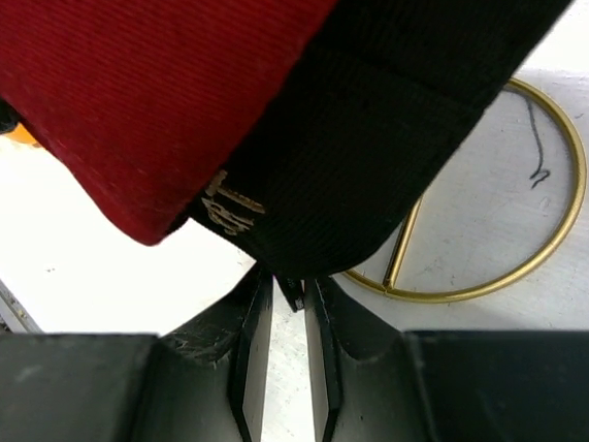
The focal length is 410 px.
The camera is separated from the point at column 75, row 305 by 0.31m.
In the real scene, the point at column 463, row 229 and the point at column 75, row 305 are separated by 0.28m, point to point.
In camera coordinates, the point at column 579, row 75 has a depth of 0.21m.
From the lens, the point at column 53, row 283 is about 0.34m away.
